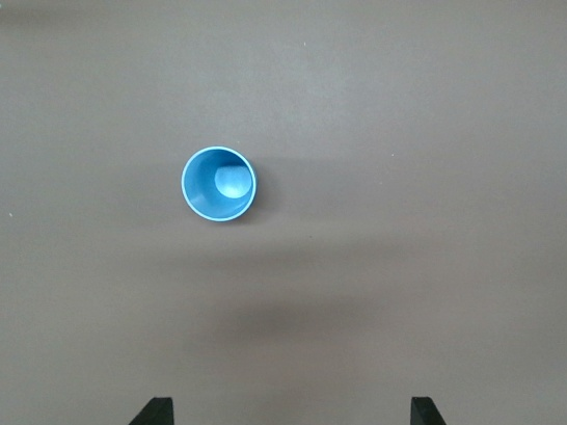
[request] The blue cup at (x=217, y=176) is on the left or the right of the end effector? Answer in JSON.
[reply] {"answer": "left"}
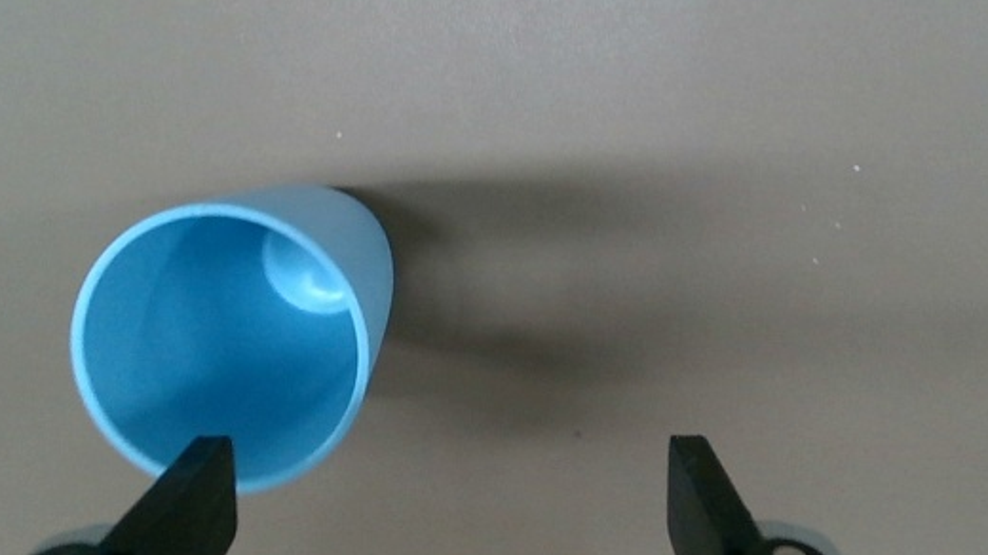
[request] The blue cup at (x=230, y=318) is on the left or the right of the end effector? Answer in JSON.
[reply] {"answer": "left"}
